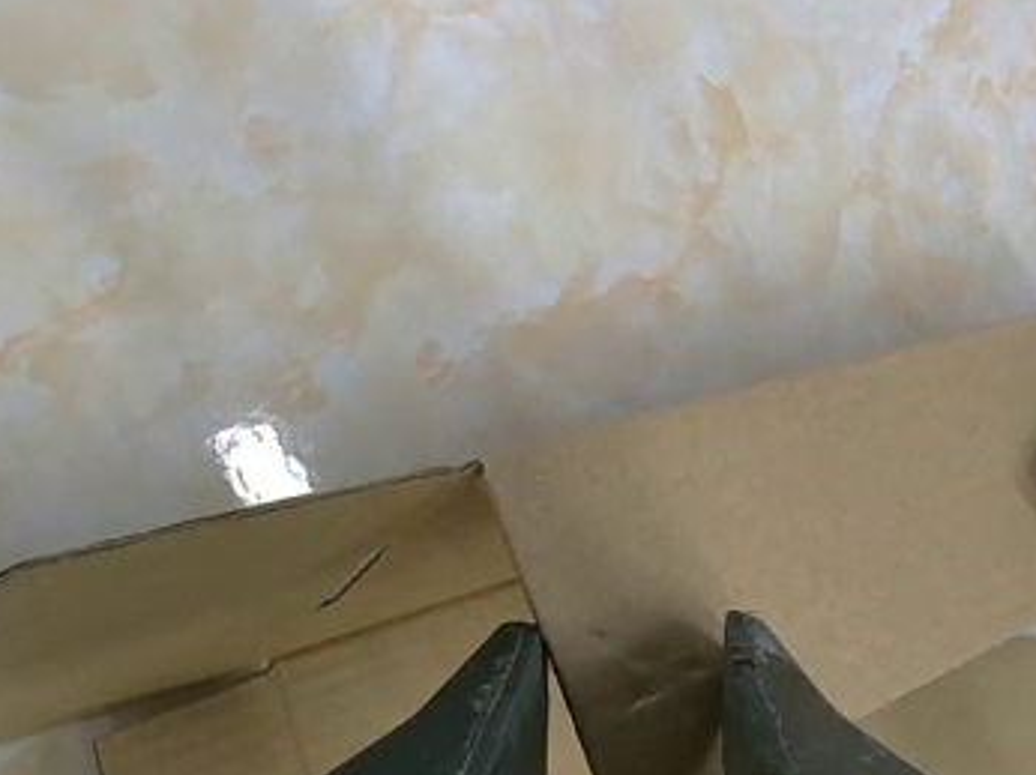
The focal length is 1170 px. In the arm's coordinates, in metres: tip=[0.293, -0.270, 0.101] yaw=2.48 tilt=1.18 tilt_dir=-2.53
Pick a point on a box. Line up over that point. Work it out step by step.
Box: at (151, 689)
Going straight down, the gripper lands at: (630, 649)
Gap right in the image ≈ -0.040 m
Gap up in the image ≈ -0.003 m
Image right, in the arm's axes = (cos(yaw), sin(yaw)) = (cos(2.48), sin(2.48)) = (-0.789, 0.614)
Image up, in the arm's axes = (-sin(yaw), cos(yaw)) = (-0.614, -0.789)
Move = gap right * image right + gap up * image up = -0.040 * (-0.789, 0.614) + (-0.003) * (-0.614, -0.789) = (0.033, -0.022) m
New position = tip + move = (0.293, -0.270) + (0.033, -0.022) = (0.326, -0.292) m
Length of the move = sqrt(0.033^2 + (-0.022)^2) = 0.040 m
Lined up to begin with (within 0.02 m)? 0.040 >= 0.02, so no
